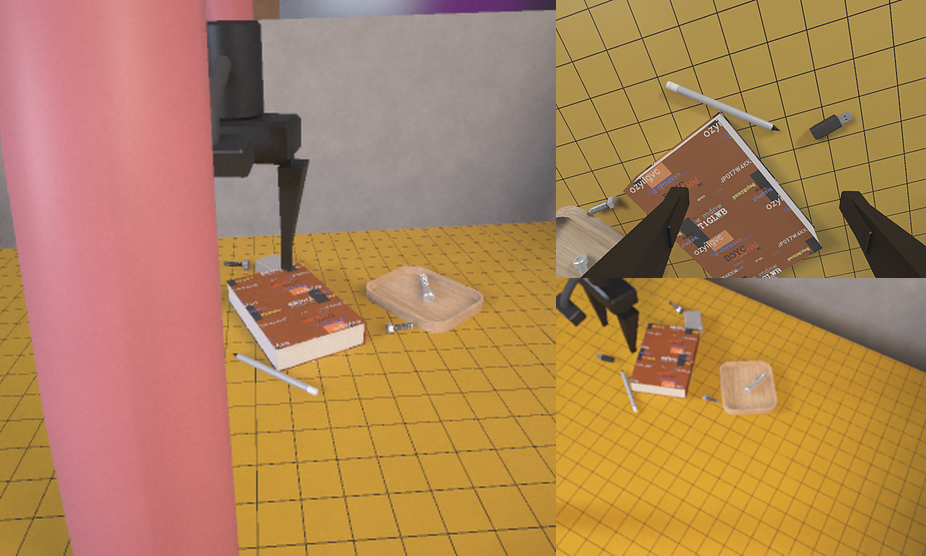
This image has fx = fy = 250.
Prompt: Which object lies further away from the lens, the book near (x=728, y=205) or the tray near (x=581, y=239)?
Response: The tray is farther.

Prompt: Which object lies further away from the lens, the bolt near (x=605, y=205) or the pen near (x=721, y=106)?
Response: The bolt is farther.

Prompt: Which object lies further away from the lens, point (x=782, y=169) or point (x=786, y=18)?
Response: Point (x=782, y=169) is farther.

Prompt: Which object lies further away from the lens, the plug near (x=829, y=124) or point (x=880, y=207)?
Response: Point (x=880, y=207) is farther.

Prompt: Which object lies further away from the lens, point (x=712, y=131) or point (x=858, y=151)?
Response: Point (x=858, y=151) is farther.

